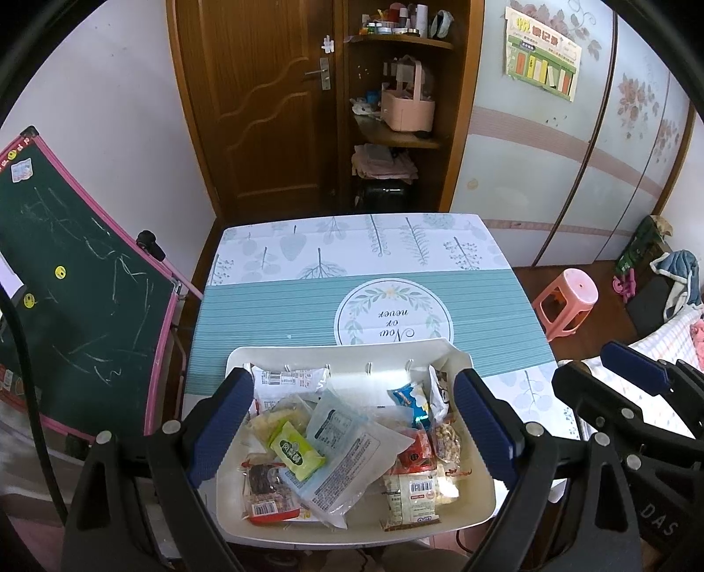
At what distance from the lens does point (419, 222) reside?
614mm

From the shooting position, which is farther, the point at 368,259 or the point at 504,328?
the point at 368,259

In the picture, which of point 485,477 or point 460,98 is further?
point 460,98

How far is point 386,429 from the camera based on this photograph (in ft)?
0.899

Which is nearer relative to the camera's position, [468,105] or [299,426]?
[299,426]

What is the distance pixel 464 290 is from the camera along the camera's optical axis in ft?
1.606

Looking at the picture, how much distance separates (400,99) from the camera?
79.7 cm

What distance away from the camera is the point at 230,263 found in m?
0.539

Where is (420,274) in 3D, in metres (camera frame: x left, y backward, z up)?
(-0.137, -0.514, 0.048)

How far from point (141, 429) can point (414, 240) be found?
75.6cm

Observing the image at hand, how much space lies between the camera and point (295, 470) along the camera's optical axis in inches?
9.99

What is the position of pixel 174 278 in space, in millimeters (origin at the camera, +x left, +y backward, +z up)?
(510, -669, 60)

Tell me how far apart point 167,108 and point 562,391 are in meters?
1.575

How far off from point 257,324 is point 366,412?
241 millimetres

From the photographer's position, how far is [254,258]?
546 mm

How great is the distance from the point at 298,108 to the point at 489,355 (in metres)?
1.430

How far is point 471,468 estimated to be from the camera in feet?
0.886

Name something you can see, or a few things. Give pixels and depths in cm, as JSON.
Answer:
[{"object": "snack-piled tray", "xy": [343, 351], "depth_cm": 34.2}]
